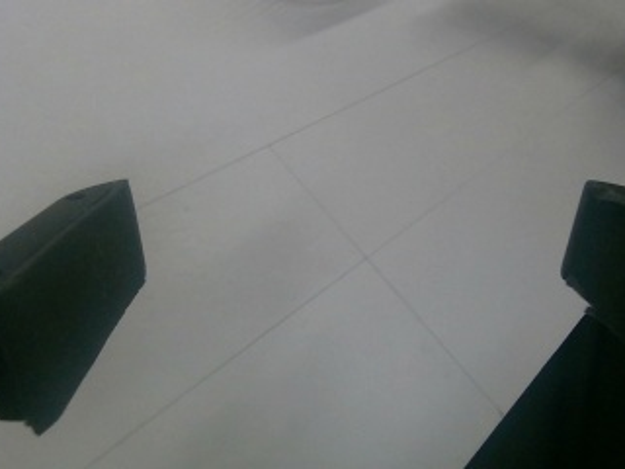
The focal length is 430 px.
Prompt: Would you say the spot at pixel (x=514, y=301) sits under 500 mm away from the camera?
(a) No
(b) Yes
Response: b

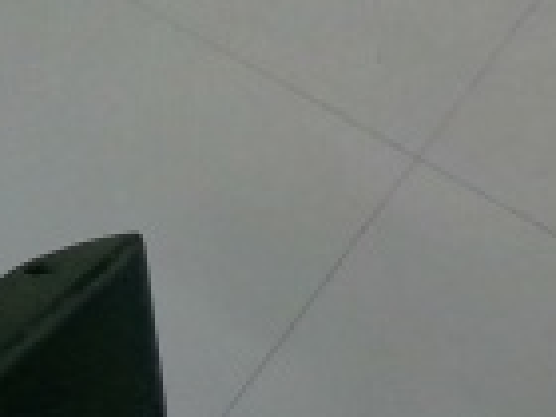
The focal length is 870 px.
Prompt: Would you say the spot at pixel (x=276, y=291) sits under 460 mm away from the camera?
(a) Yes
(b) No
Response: a

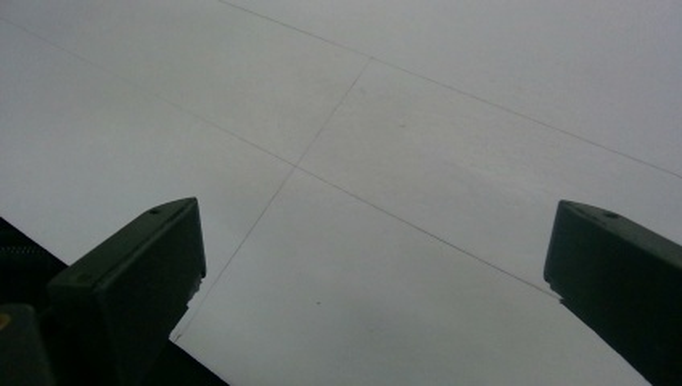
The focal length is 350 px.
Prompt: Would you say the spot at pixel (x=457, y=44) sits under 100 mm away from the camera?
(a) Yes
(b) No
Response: b

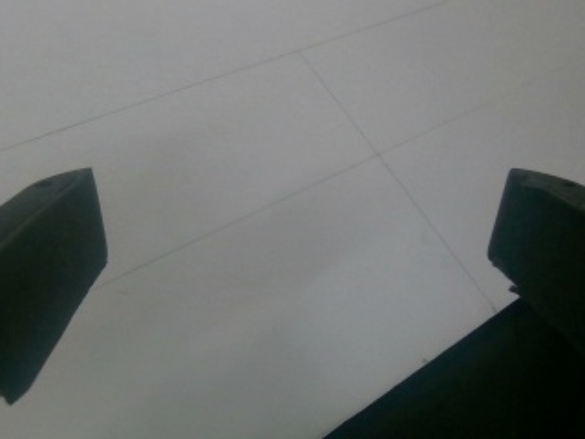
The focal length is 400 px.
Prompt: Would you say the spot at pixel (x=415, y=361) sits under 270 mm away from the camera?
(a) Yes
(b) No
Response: a

